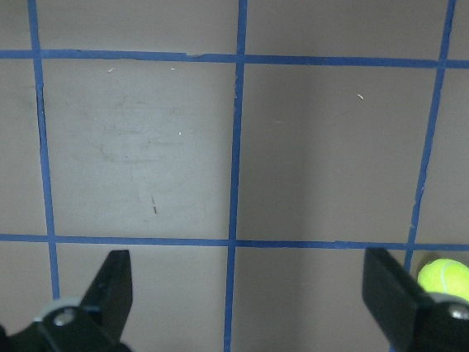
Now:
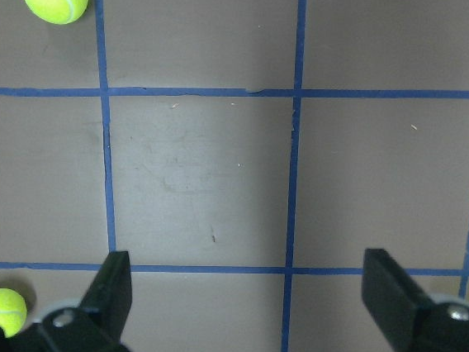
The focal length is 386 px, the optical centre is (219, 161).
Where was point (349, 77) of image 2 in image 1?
[293, 43]
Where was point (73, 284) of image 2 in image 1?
[10, 255]
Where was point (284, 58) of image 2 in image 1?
[225, 21]
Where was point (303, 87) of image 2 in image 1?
[246, 52]
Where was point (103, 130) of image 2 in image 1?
[36, 94]
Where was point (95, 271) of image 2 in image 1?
[33, 243]
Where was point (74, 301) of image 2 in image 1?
[12, 273]
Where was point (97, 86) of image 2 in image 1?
[29, 48]
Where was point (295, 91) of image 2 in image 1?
[237, 56]
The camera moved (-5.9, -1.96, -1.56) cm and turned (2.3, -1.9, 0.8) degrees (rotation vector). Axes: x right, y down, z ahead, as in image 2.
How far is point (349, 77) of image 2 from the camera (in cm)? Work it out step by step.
Same point in image 1: (293, 43)
Lens distortion: small
With the camera's turn undone = (293, 43) rotated by (-2.3, 1.9, -0.8) degrees = (304, 58)
Parallax in x = 304 - 349 = -45 px
Pixels from centre = 304 - 219 = 85 px
Depth = (focal length × move right - pixels from centre × move ahead) / parallax = (386 × (-5.9) - 85 × (-1.56)) / (-45) = (-2277.4 - (-132.6)) / (-45) = -2144.8 / (-45) = 47.7 cm
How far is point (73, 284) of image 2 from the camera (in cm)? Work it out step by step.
Same point in image 1: (10, 255)
Lens distortion: small
With the camera's turn undone = (10, 255) rotated by (-2.3, 1.9, -0.8) degrees = (26, 273)
Parallax in x = 26 - 73 = -47 px
Pixels from centre = 26 - 219 = -193 px
Depth = (focal length × move right - pixels from centre × move ahead) / parallax = (386 × (-5.9) - (-193) × (-1.56)) / (-47) = (-2277.4 - 301.08) / (-47) = -2578.48 / (-47) = 54.9 cm
